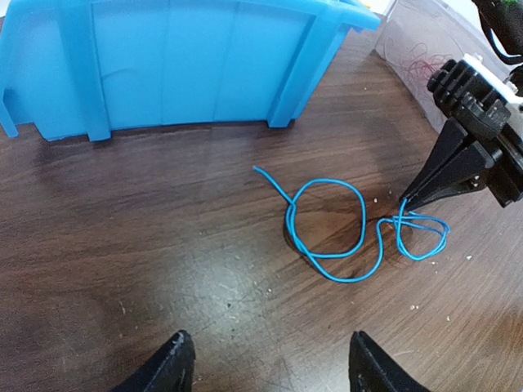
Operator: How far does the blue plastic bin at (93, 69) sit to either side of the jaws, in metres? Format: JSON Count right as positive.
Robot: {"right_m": -0.096}
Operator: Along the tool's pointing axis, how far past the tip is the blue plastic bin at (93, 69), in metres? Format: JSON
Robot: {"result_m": 0.071}
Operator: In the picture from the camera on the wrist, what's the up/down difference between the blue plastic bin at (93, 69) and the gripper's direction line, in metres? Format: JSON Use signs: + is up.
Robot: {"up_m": 0.106}
